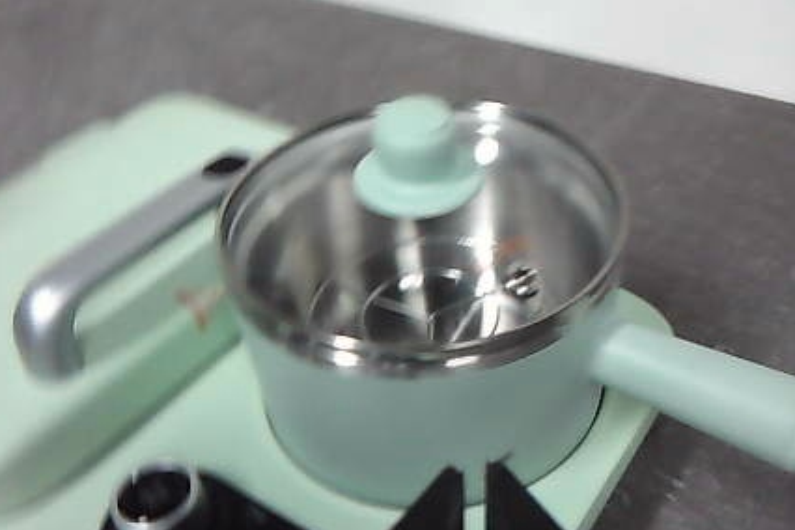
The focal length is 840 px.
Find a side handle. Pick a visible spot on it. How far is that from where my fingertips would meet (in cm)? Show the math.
Where the fingertips would meet: pixel (477, 494), depth: about 12.3 cm
Side handle: pixel (715, 392), depth: about 29.5 cm
Forward = object depth - fingertip depth = 29.5 - 12.3 = 17.2 cm
Right of the fingertips: about 8.5 cm
Down from the fingertips: about 0.6 cm
Distance = sqrt(forward^2 + right^2 + down^2) = sqrt(17.2^2 + 8.5^2 + 0.6^2) = 19.2 cm
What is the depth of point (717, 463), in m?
0.412
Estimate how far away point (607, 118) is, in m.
0.658
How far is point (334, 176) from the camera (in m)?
0.364
